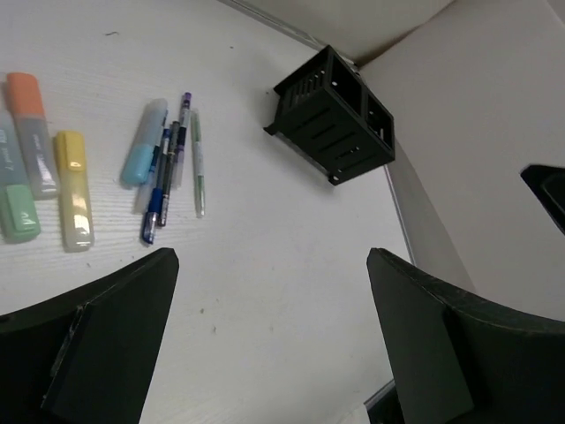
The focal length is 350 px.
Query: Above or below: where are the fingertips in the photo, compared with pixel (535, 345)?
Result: above
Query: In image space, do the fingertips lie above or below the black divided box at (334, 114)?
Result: below
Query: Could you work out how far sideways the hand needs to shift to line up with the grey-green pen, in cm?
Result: 10.4 left
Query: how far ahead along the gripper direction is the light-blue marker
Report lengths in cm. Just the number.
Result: 23.0
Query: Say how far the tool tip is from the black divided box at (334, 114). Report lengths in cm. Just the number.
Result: 41.1
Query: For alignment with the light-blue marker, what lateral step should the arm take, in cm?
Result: 15.2 left
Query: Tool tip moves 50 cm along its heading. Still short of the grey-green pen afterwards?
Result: no
